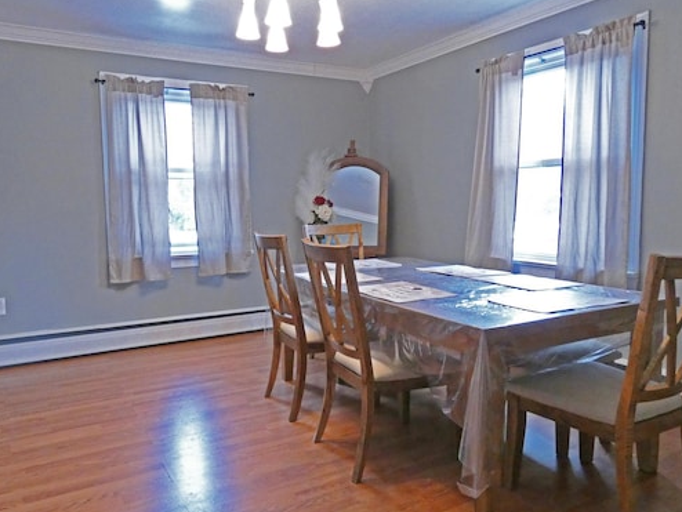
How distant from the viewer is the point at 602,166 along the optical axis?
3.04m

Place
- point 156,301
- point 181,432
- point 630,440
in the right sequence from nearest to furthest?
point 630,440
point 181,432
point 156,301

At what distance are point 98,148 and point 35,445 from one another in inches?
88.7

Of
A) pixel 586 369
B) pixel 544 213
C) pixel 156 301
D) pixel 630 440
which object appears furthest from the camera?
pixel 156 301

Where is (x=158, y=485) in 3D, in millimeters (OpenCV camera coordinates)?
(-741, 926, 2107)

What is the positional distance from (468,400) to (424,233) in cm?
284

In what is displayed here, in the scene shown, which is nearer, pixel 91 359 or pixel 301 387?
pixel 301 387

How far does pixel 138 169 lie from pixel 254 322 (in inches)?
63.2

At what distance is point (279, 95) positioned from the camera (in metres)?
4.64

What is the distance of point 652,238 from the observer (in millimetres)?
2912

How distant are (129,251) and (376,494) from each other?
277 centimetres

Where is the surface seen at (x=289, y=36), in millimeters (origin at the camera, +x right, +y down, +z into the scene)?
(-389, -1635, 3921)

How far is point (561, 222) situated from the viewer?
3284 millimetres

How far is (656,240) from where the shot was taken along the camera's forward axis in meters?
2.89

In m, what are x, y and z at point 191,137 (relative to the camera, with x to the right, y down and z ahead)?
(-1.21, -0.96, 4.23)

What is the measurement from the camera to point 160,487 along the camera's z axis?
208cm

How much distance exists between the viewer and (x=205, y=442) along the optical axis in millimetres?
2484

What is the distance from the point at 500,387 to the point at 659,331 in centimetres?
86

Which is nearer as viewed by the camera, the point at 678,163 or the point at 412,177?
the point at 678,163

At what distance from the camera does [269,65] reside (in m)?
4.53

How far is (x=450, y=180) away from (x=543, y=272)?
43.6 inches

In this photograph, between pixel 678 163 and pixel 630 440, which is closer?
pixel 630 440

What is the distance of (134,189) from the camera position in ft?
13.0
